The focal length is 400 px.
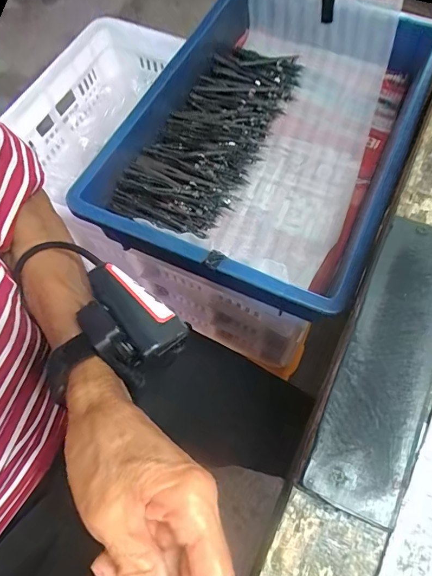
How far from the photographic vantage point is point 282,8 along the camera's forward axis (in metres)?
0.51

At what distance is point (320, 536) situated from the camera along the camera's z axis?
0.24 metres

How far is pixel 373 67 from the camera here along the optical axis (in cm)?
47.9

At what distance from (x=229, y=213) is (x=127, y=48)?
0.37 m

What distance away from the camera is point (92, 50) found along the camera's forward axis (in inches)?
23.97

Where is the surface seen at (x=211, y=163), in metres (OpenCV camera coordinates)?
(-0.005, -0.134, 0.431)

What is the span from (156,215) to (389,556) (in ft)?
1.10

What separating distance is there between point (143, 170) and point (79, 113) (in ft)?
0.91

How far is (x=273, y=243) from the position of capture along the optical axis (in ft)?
1.44

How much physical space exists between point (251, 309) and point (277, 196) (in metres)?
0.14

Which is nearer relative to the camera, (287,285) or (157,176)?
(287,285)

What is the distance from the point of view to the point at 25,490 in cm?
31.7

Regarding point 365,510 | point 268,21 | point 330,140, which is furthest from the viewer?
point 268,21

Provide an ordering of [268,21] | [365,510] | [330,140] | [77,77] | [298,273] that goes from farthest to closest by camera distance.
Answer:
[77,77] → [268,21] → [330,140] → [298,273] → [365,510]

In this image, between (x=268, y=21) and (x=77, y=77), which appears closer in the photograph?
(x=268, y=21)

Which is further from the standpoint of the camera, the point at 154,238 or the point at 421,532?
the point at 154,238

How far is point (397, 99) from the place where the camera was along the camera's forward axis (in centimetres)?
52.0

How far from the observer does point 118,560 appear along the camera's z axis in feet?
0.58

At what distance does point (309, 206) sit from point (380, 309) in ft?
0.69

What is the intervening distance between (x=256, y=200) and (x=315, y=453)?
0.973 feet

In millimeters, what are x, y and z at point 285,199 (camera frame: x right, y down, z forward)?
(81, -103, 462)

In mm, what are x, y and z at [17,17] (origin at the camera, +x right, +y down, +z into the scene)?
(-625, -854, 1279)

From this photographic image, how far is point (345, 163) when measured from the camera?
0.47 meters
